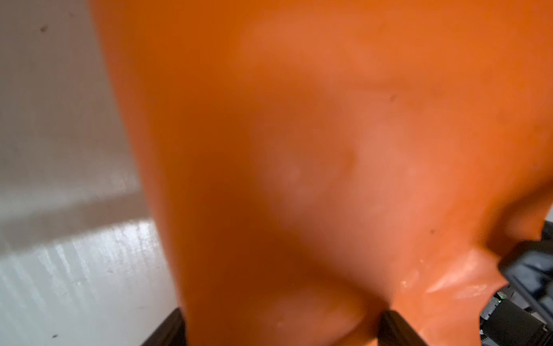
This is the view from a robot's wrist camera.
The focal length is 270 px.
[request] The surface at (130,324) closer than 8.7 inches to the lens?
[reply] Yep
[request] Measured from the camera, is the surface at (151,207) farther than the surface at (58,111)?
[reply] Yep
[request] Which sits further from the lens, the surface at (54,308) or the surface at (170,345)?
[reply] The surface at (54,308)
